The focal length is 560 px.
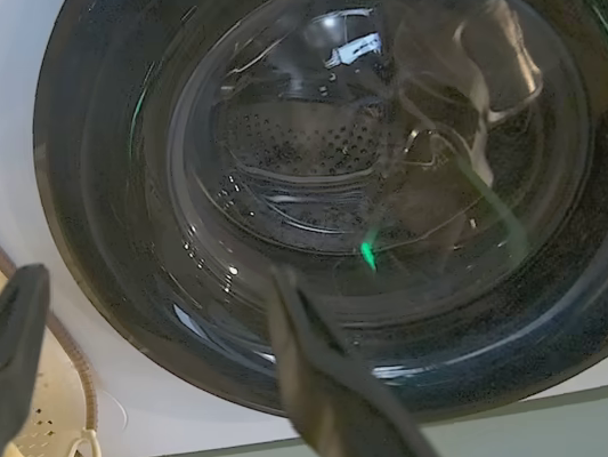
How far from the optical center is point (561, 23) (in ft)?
1.267

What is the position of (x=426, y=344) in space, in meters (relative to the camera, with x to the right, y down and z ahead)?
(0.098, 0.098, 0.519)

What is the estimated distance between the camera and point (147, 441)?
65.1cm

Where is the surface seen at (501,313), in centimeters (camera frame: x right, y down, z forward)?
(15.0, 6.7, 50.0)

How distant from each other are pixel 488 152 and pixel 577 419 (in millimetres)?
321

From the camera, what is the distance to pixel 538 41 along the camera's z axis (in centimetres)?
39.7

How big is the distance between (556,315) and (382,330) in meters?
0.129

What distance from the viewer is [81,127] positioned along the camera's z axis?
15.11 inches

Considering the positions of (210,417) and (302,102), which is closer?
(302,102)

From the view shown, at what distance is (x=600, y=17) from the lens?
14.85 inches

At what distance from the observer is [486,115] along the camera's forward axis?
43.7 cm

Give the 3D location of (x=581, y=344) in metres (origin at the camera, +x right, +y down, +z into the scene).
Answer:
(0.205, 0.088, 0.494)

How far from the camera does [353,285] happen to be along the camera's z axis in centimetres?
52.0

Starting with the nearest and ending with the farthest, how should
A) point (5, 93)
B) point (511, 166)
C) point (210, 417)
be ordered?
point (5, 93), point (511, 166), point (210, 417)

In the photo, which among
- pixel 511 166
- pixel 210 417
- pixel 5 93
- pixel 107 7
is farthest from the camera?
pixel 210 417

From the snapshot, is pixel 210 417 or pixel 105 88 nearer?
pixel 105 88

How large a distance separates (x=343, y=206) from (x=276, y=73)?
0.424 feet

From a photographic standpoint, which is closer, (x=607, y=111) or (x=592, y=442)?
(x=607, y=111)

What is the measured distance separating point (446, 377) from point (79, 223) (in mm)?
335

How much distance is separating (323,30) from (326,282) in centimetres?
22.1

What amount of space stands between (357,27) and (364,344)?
269mm

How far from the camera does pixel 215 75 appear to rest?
40.7 cm

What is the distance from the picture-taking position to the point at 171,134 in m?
0.433
